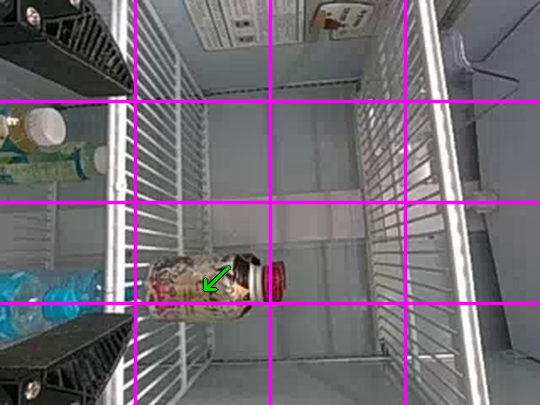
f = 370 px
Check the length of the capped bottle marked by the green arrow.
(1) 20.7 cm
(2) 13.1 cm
(2)
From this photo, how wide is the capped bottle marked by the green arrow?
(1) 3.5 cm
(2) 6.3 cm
(2)
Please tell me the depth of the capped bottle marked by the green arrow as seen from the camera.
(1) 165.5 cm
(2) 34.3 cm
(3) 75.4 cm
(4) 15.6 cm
(2)
